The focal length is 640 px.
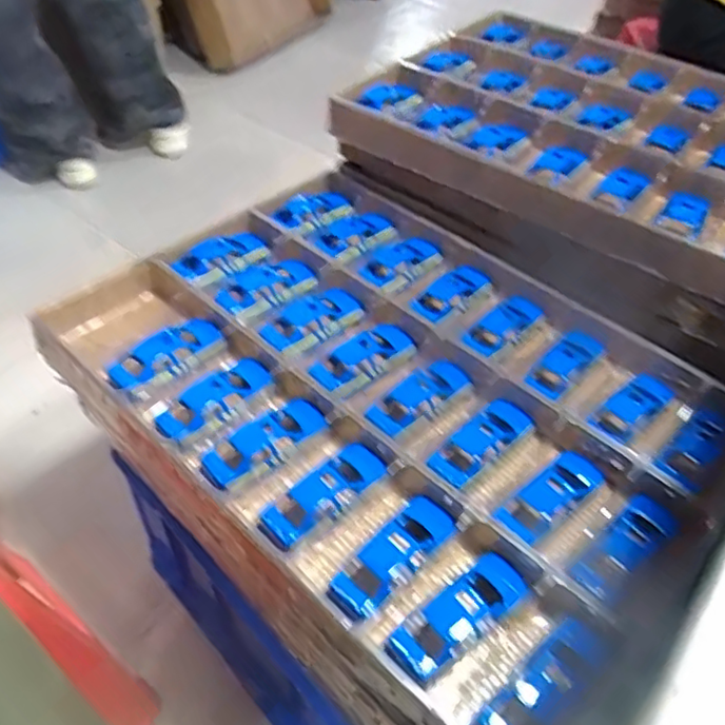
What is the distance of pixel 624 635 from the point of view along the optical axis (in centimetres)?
49.5

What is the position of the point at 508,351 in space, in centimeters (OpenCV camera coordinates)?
(16.6, -1.1, 73.2)

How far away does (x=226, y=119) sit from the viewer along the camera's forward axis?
6.869 ft

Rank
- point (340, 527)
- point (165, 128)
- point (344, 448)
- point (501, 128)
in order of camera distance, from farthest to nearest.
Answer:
1. point (165, 128)
2. point (501, 128)
3. point (344, 448)
4. point (340, 527)

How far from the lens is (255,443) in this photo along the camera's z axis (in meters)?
0.613

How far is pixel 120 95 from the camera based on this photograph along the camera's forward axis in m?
1.586

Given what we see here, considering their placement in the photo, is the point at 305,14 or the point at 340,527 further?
the point at 305,14

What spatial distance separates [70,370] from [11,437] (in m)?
1.436

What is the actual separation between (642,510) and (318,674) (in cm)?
33.0

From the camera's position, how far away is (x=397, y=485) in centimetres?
60.5

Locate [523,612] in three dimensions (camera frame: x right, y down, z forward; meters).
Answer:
(0.135, 0.210, 0.530)

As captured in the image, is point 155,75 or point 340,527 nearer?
point 340,527

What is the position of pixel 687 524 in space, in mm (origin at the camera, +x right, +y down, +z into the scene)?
(289, 144, 564)

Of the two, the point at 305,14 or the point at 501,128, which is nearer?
the point at 501,128

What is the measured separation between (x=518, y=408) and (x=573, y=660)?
0.252 m

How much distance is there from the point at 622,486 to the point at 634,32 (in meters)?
1.094

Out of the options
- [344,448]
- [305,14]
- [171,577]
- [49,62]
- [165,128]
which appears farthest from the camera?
[305,14]

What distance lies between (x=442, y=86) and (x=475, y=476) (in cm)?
58.5

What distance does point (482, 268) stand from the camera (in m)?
0.812

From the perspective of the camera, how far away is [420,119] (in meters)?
0.865

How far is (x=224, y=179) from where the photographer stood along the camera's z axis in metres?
2.019

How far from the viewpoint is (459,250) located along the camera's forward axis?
2.707ft

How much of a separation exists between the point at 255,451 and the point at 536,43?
840 mm
